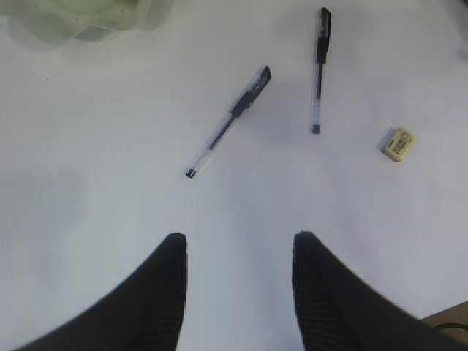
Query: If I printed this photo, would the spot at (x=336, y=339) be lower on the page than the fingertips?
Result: Yes.
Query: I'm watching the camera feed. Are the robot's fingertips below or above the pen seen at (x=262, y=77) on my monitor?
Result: The robot's fingertips appear below the pen seen at (x=262, y=77) in the image.
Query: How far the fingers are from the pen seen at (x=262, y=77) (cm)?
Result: 30.7 centimetres from the fingertips.
